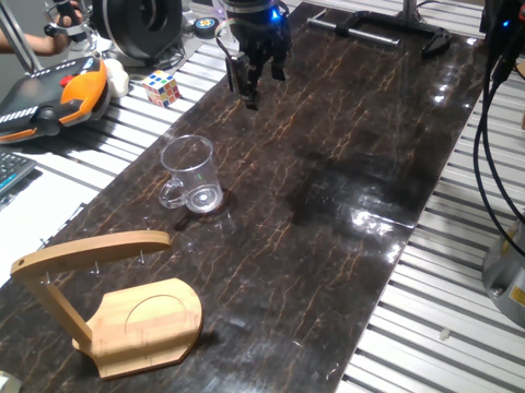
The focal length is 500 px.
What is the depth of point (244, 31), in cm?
70.8
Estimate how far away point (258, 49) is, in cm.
74.7
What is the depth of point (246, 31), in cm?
70.7
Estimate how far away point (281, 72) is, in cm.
84.2
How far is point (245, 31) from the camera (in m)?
0.707
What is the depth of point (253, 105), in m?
0.792
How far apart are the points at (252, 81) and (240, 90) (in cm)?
2.6
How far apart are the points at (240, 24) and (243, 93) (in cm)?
9.7
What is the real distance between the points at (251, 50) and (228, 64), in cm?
4.0
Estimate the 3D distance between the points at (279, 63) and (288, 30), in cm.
5.7
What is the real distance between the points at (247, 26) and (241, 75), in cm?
6.9
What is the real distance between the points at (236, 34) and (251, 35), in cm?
2.3
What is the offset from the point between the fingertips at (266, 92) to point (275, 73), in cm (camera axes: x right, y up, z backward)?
1.2, 3.6, -2.1
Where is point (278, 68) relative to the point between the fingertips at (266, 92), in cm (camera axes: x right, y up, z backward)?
1.9, 4.2, -0.9
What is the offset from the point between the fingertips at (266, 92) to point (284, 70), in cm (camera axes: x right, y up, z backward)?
3.0, 3.8, -0.9
